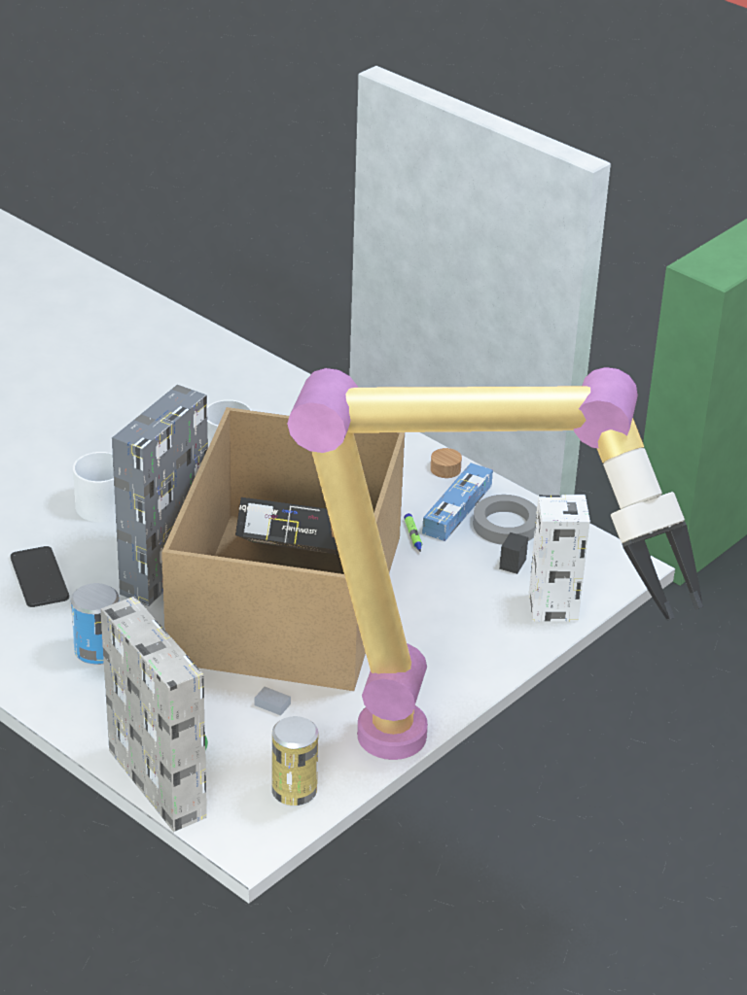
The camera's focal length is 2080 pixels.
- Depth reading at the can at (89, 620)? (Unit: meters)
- ~3.18 m
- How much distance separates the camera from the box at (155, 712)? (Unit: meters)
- ~2.87 m
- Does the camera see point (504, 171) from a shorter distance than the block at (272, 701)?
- no
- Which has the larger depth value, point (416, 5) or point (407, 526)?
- point (416, 5)
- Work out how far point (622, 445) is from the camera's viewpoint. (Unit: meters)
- ~2.87 m
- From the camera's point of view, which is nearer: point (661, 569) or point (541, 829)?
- point (661, 569)
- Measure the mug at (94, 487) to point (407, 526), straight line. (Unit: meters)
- ~0.53 m
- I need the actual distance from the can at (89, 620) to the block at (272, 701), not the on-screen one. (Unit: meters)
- ~0.31 m
